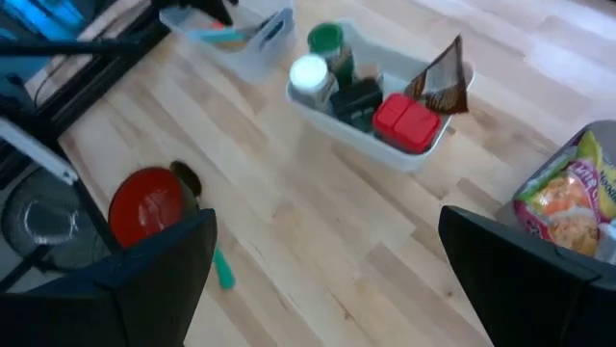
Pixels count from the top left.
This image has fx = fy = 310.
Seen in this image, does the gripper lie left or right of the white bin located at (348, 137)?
Left

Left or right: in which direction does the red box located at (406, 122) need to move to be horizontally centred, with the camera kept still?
Left

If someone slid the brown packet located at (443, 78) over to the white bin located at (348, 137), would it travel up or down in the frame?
Down

